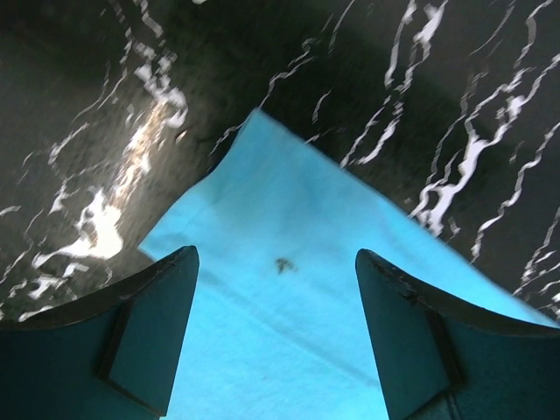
Question: how far ahead along the gripper direction is the turquoise cloth at <278, 222>
Answer: 0.037 m

